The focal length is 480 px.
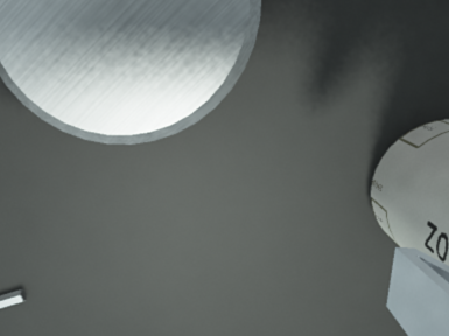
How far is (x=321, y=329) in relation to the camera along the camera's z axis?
21.3cm

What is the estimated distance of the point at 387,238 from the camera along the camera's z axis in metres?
0.203

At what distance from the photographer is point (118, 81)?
140mm

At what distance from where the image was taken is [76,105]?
0.141 meters

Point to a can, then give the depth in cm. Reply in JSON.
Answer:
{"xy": [116, 4], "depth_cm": 13.4}

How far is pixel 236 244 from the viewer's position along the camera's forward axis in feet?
0.648

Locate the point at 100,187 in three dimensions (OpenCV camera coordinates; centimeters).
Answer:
(-4.9, 0.8, 18.6)

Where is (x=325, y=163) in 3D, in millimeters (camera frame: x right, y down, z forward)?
(39, -2, 191)

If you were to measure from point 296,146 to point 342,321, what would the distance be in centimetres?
8.1

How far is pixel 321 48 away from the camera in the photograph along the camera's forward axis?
0.178 metres

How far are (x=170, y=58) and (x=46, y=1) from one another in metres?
0.039

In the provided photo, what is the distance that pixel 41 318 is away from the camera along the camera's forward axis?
0.200m

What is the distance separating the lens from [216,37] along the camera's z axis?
0.140 m
